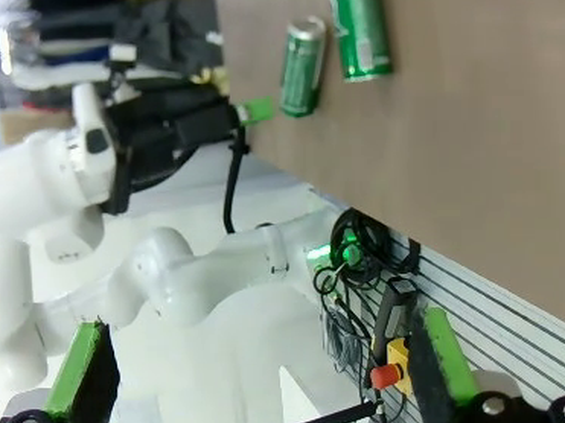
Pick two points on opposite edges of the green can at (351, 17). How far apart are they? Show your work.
Real size ≈ 5.2 cm
Edge pixels: (333, 20), (384, 12)
Size in pixels = √((384 - 333)² + (20 - 12)²) = 52 px
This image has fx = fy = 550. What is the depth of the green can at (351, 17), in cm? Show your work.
Distance = focal length × real size / size in pixels = 550 × 5.2 / 52 = 55.0 cm
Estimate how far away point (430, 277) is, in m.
0.771
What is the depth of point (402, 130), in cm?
56.0
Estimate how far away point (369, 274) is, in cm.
89.2
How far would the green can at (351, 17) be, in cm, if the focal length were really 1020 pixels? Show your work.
Distance = focal length × real size / size in pixels = 1020 × 5.2 / 52 = 102.0 cm
